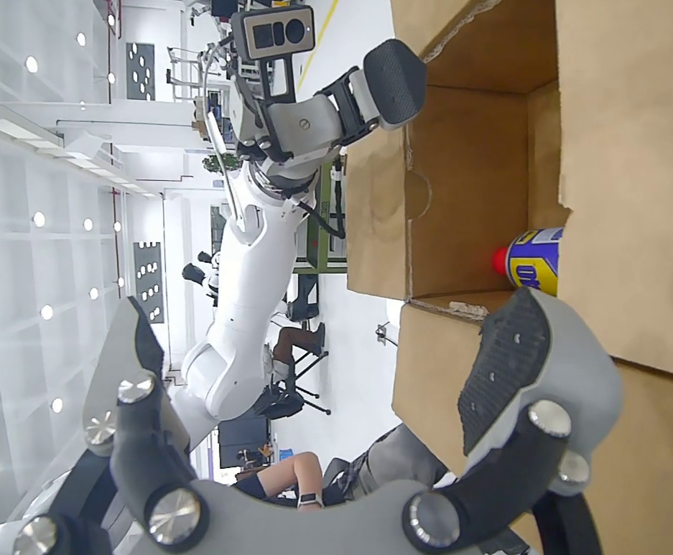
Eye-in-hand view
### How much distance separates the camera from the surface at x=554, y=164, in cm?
35.9 cm

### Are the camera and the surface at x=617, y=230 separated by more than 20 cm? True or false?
false

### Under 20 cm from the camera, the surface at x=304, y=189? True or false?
false

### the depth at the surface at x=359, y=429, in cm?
262.8 cm

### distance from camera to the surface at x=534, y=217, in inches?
15.2 in

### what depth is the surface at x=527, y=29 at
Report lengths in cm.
27.3 cm

